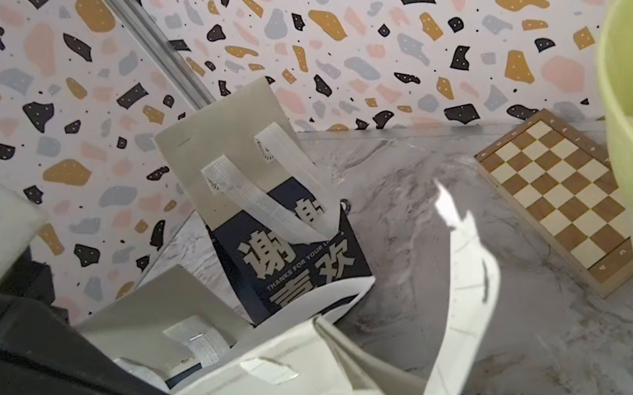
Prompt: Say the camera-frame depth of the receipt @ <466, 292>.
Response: The camera is 0.091 m from the receipt @ <466, 292>.

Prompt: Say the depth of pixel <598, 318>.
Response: The camera is 0.397 m from pixel <598, 318>.

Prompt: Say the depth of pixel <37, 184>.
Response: The camera is 0.830 m from pixel <37, 184>.

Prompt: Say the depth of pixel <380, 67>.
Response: The camera is 0.716 m from pixel <380, 67>.

